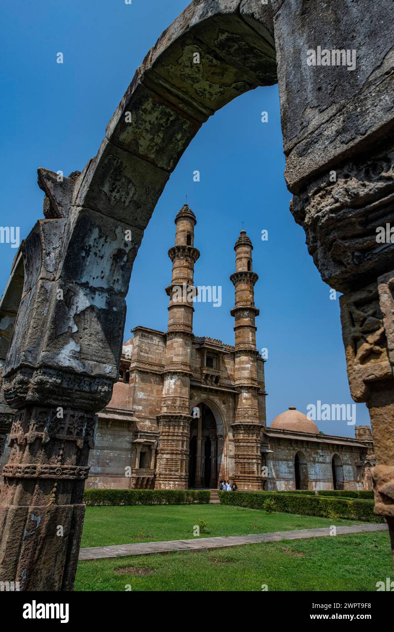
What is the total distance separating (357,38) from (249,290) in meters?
22.5

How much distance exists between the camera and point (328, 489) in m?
25.2

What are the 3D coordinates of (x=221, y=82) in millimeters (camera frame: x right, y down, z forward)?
(197, -1858, 3158)

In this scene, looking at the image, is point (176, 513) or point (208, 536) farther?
point (176, 513)

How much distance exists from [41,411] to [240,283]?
21.6 metres

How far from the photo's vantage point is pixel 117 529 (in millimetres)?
8633

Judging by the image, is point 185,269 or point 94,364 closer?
point 94,364

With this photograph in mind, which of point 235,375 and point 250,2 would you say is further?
point 235,375

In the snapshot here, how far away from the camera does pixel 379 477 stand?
3.94 feet

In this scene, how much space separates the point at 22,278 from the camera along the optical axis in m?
4.80

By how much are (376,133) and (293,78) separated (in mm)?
674

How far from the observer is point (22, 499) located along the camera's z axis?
9.66 feet

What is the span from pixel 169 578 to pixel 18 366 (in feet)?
10.8

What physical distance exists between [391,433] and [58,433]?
265 cm

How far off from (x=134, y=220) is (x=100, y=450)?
50.5 ft

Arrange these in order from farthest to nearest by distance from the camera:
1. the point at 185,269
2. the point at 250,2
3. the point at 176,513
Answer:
the point at 185,269, the point at 176,513, the point at 250,2

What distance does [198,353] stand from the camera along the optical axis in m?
22.8

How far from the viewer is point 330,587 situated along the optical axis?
4.45 m

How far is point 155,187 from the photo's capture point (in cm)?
374

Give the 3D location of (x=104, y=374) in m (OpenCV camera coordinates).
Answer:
(-0.79, 0.50, 3.40)

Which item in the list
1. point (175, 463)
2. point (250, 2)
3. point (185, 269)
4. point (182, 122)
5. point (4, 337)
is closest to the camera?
point (250, 2)

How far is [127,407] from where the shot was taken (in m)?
19.3

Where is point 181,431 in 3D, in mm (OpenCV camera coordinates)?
(-705, 5357, 18406)
